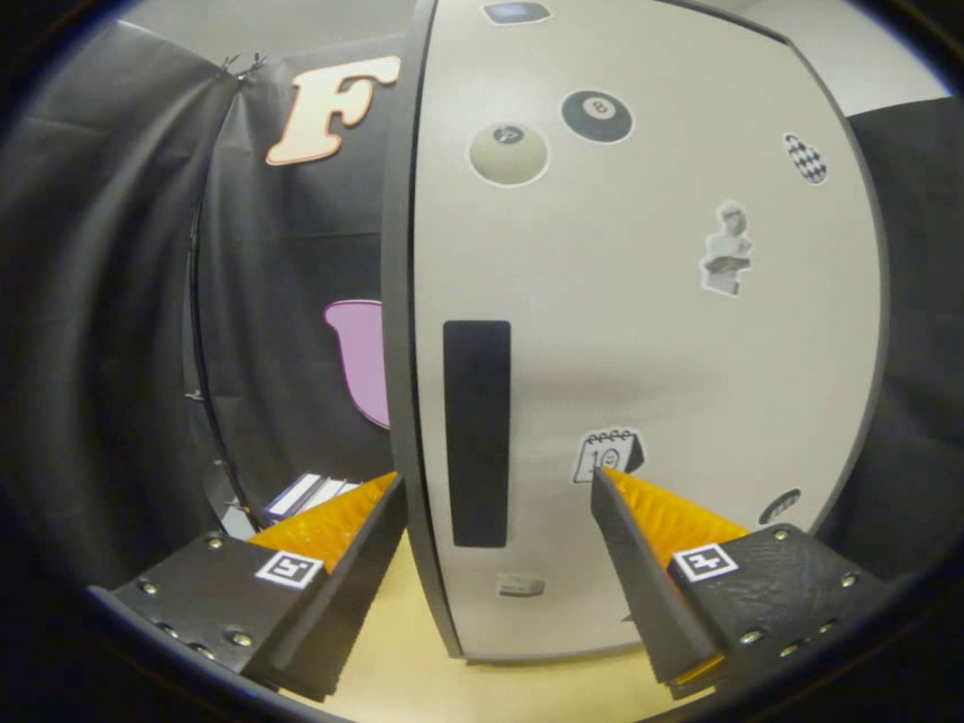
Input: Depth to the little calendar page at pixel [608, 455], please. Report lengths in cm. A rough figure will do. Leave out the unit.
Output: 20
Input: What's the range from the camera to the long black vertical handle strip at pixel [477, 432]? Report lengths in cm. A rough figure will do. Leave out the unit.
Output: 20
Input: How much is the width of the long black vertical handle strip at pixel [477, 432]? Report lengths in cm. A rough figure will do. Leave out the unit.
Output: 4
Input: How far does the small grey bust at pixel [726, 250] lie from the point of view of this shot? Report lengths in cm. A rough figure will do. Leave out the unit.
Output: 19
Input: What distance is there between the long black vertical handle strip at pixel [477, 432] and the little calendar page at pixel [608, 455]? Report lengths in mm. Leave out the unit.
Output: 80
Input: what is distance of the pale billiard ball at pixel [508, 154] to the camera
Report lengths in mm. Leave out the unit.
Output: 183
